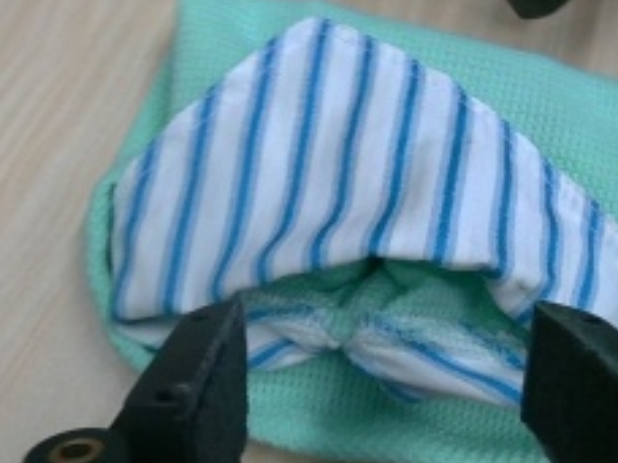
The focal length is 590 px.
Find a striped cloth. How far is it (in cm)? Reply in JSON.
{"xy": [337, 169], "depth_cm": 14.8}
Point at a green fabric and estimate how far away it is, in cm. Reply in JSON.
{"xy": [605, 125], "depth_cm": 17.3}
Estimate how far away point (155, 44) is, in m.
0.199
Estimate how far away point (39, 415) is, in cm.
15.2
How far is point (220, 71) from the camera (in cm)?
17.2
